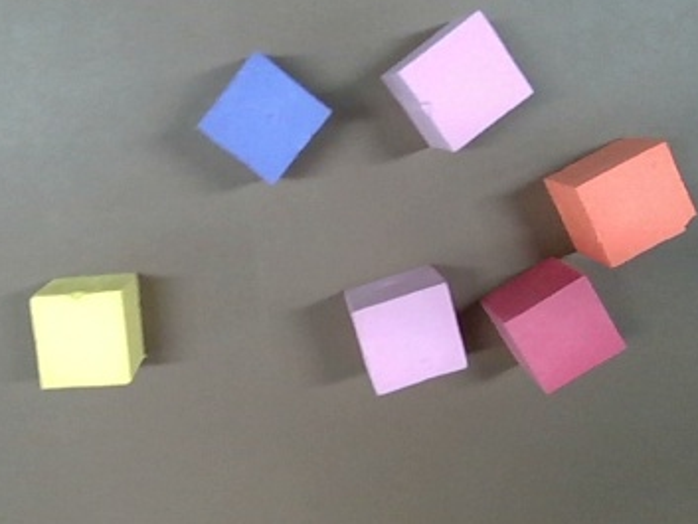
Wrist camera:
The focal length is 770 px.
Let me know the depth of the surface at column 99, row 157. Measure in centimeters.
51.5
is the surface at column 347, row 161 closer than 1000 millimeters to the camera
yes
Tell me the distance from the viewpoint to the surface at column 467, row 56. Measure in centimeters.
46.9
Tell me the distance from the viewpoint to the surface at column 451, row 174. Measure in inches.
21.5
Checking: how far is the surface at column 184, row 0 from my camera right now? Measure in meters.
0.502
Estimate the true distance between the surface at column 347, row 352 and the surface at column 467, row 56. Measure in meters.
0.222
